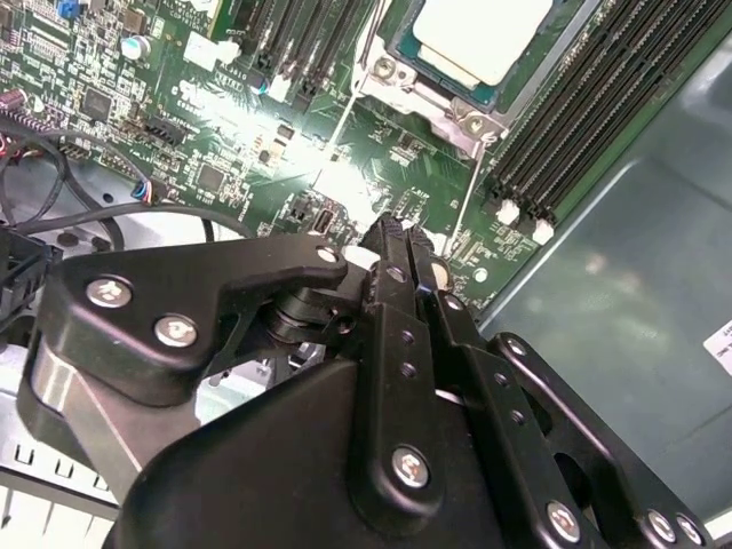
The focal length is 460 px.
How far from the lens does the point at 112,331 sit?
2.45 inches

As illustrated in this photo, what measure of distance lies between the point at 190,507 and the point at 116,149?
0.698 feet

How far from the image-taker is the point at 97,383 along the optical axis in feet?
0.214

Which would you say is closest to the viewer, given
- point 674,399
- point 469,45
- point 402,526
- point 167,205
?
point 402,526

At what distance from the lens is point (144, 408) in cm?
6.6

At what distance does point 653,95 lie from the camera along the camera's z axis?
19.2cm

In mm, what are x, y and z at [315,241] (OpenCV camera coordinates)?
(-12, -8, 117)

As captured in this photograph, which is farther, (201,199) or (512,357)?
(201,199)

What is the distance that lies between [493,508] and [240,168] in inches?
7.50

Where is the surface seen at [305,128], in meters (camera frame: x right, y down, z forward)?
(-0.027, -0.066, 0.208)

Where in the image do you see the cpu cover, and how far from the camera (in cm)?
[459, 106], 19.6 cm

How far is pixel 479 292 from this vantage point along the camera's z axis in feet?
0.823

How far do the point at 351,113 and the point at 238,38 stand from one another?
0.055m

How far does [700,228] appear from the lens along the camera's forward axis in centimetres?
15.5

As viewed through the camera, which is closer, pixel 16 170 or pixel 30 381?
pixel 30 381

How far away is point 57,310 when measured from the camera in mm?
63

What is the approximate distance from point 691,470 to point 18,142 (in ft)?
0.949

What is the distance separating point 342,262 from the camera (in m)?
0.116
